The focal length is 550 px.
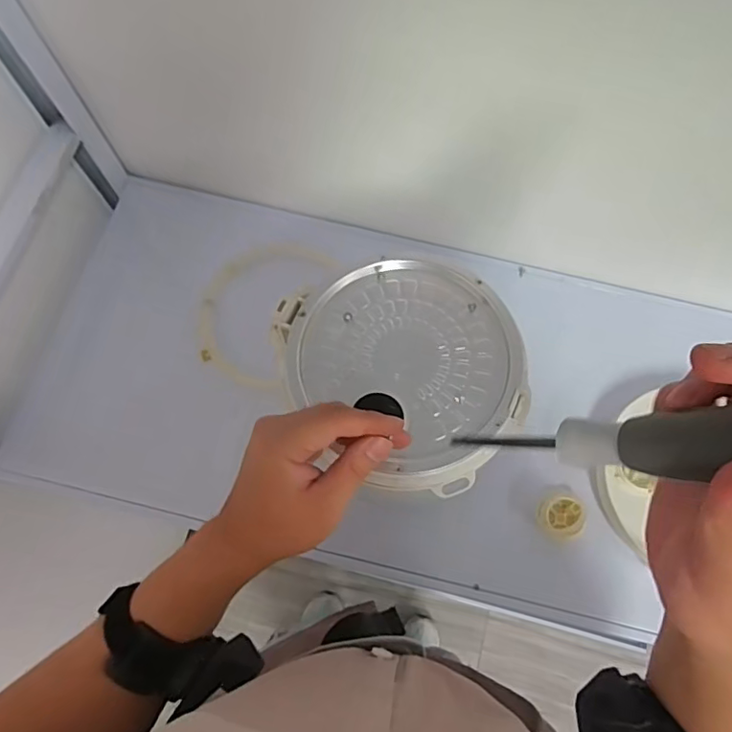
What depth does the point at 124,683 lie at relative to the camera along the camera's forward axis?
0.341 m

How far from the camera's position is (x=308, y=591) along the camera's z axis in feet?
4.543

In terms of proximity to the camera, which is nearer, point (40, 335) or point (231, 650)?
point (231, 650)

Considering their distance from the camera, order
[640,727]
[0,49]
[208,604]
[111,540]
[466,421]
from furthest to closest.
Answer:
[111,540], [0,49], [466,421], [208,604], [640,727]

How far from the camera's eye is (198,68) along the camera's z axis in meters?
0.634

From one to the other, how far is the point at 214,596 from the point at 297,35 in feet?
1.943

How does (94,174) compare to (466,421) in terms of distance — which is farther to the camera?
(94,174)

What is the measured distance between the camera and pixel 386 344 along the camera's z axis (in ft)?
1.474

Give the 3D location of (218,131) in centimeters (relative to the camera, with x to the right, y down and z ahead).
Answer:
(-17.5, -28.1, 69.0)

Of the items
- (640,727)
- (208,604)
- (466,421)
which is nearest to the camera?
(640,727)

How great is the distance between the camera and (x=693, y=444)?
0.209 metres

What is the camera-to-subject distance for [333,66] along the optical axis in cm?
66.5

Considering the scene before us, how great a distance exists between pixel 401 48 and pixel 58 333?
1.793 feet

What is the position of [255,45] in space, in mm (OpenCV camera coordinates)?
(-121, -357, 641)

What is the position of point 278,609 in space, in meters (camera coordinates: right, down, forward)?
(-0.212, 0.602, 1.339)

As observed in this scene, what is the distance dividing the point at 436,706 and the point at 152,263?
0.681 m

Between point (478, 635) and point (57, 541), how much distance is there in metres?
1.054

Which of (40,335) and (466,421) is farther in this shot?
(40,335)

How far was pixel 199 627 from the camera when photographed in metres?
0.354

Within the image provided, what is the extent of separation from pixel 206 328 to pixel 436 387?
1.174ft

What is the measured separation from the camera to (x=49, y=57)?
0.583 meters

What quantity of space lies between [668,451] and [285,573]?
4.197 ft

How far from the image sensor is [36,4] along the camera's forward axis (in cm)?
53.9
